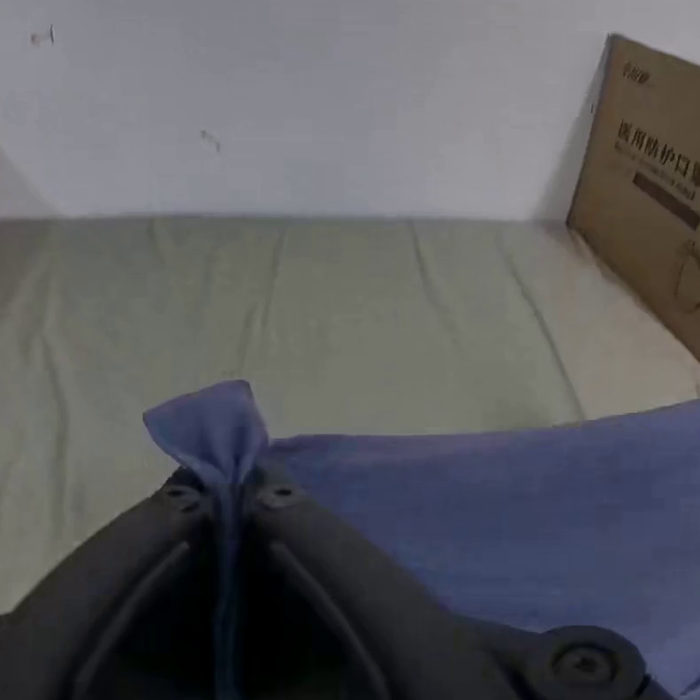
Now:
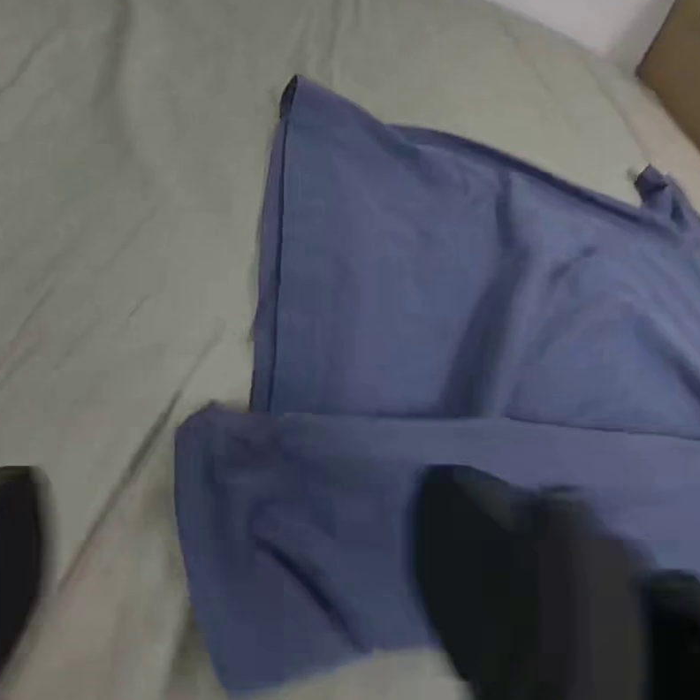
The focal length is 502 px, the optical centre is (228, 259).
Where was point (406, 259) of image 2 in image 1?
hidden
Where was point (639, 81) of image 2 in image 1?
[569, 234]
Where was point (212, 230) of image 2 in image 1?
hidden
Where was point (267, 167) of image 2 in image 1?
hidden
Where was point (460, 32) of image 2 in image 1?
[369, 304]
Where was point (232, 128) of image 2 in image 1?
hidden
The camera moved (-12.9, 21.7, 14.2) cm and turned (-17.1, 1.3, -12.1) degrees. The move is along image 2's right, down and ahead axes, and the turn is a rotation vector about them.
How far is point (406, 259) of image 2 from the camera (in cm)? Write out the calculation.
Match in image 1: hidden, so can't triangulate
Depth by eye: about 30.5 cm
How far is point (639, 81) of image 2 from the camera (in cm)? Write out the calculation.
Match in image 1: (569, 234)
Lens distortion: too large to triangulate
Depth by eye: about 86.5 cm
